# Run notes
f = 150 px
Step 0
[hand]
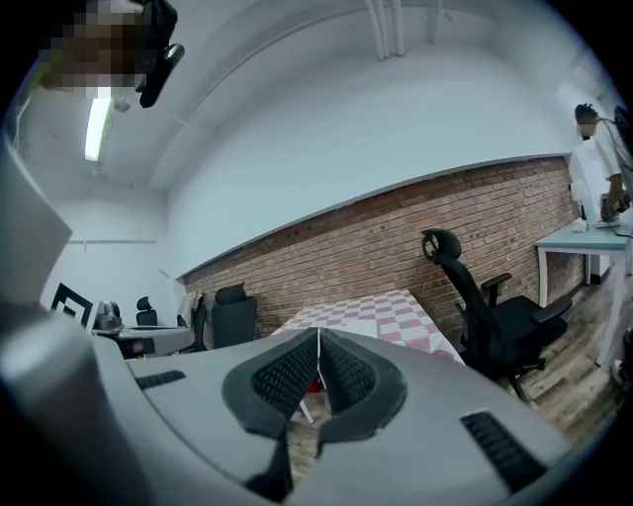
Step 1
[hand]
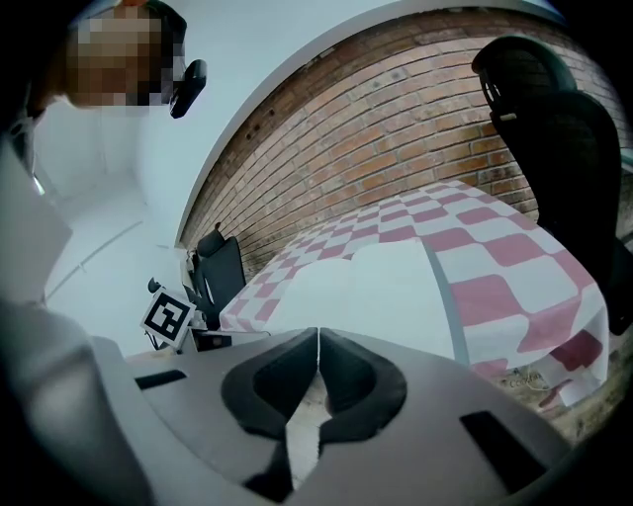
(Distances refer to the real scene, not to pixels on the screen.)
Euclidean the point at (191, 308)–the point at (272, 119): 32.8 inches.
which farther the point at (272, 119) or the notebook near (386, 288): The point at (272, 119).
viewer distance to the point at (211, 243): 36.7 inches.
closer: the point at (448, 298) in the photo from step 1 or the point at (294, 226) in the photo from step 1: The point at (448, 298) in the photo from step 1.
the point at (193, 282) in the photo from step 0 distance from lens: 75.1 inches.
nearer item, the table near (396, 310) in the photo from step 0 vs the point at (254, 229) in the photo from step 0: The table near (396, 310) in the photo from step 0.
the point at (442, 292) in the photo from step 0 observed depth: 33.3 inches.
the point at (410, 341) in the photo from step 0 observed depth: 16.1 inches.
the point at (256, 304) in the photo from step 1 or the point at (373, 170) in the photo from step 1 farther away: The point at (373, 170) in the photo from step 1.
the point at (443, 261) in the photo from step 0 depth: 21.6 inches.
